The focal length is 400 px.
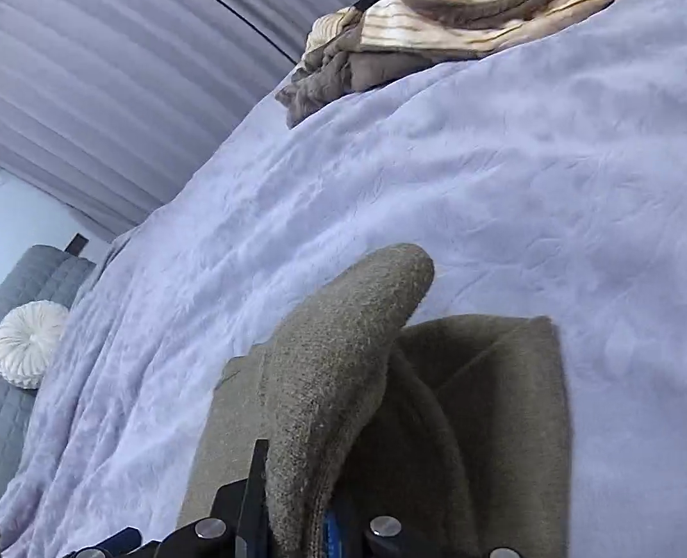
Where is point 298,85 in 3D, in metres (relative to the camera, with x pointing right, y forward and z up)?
(-0.066, 0.627, 0.340)

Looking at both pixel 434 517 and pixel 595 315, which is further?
pixel 595 315

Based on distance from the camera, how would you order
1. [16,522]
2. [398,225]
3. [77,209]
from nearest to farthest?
[398,225]
[16,522]
[77,209]

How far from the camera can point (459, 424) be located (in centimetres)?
14.6

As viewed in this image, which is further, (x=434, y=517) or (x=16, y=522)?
(x=16, y=522)

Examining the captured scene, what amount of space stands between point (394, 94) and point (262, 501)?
1.307 feet

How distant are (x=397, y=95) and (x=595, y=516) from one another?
390 mm

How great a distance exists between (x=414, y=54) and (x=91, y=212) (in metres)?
2.22

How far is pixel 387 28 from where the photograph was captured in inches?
16.12

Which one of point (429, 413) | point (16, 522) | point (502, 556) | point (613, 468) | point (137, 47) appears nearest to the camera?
point (502, 556)

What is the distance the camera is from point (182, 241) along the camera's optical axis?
848 millimetres

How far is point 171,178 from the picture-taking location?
6.027ft

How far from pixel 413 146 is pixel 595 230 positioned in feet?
0.54

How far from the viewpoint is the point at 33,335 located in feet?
3.59

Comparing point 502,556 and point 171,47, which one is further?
point 171,47

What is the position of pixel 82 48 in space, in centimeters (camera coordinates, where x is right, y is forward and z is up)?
(-110.5, 129.5, 114.1)

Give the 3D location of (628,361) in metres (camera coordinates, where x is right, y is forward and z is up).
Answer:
(0.111, 0.121, -0.025)

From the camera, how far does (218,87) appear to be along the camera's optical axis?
1537 mm

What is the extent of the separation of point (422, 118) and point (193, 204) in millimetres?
847

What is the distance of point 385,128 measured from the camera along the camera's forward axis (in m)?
0.34

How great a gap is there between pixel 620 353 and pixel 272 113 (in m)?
0.95

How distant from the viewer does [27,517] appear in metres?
0.56

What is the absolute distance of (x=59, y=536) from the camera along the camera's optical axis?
45.2 cm
